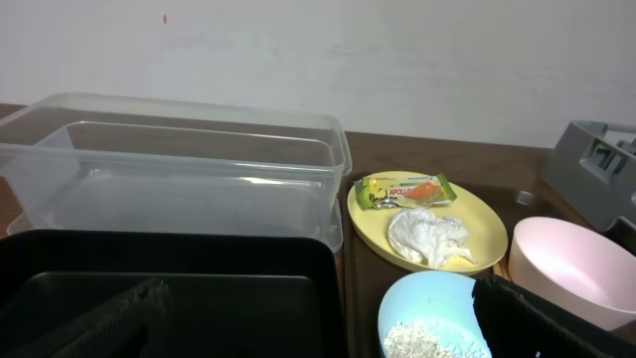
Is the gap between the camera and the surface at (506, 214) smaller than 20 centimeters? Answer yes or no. No
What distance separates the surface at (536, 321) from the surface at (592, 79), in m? Approximately 0.734 meters
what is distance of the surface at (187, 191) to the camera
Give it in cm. Approximately 31.8 centimeters
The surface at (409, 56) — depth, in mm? Approximately 559 millimeters
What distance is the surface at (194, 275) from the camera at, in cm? Approximately 29.6 centimeters
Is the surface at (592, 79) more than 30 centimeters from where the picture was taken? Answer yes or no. Yes
